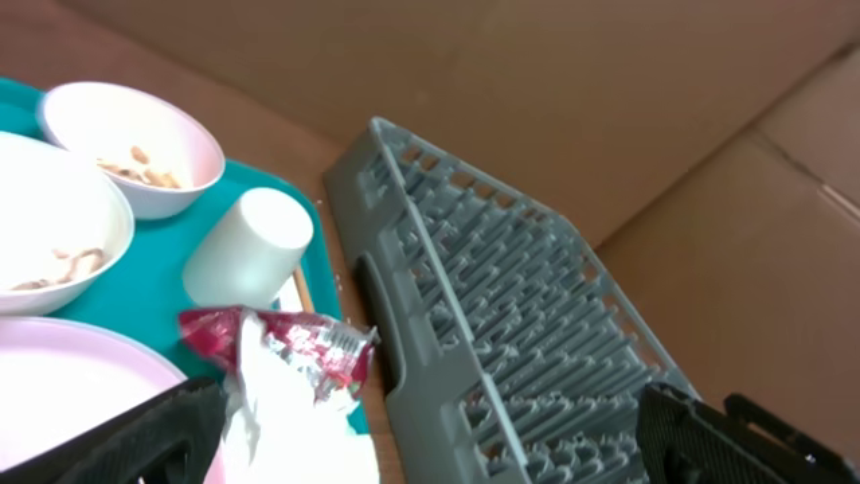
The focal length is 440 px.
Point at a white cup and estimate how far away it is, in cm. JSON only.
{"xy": [243, 262], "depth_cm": 30.2}
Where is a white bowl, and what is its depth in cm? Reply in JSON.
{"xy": [102, 118], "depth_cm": 34.3}
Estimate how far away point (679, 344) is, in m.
0.93
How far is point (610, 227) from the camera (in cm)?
106.3
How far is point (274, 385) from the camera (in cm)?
27.2
